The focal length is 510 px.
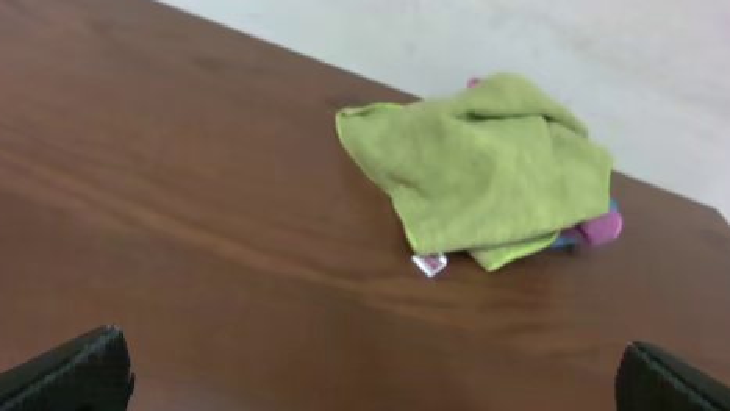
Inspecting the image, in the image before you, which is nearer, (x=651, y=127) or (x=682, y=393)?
(x=682, y=393)

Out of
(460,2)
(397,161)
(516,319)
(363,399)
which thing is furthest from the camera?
(460,2)

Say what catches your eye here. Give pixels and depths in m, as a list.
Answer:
- white wall (658, 7): 0.570 m
- cloth (482, 175): 0.385 m
- small white tag (425, 264): 0.389 m

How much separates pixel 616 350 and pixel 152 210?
0.355 meters

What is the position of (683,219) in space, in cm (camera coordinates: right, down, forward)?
(39.8, 1.7, 62.4)

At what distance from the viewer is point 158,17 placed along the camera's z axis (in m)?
0.544

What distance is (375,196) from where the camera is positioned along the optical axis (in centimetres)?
43.4

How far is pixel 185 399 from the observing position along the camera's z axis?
0.250 metres

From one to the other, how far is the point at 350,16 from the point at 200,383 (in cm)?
46.8

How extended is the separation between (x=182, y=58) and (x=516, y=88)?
12.66 inches

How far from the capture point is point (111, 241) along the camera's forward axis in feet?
0.999

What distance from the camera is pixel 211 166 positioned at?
0.388 meters

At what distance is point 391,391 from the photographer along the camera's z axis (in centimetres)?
29.4

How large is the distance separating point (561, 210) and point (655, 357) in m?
0.345

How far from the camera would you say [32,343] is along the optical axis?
9.61 inches

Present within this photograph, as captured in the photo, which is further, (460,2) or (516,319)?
(460,2)

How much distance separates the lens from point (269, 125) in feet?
1.510

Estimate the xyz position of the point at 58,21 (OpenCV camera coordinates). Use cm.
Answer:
(-28.5, -17.2, 46.7)
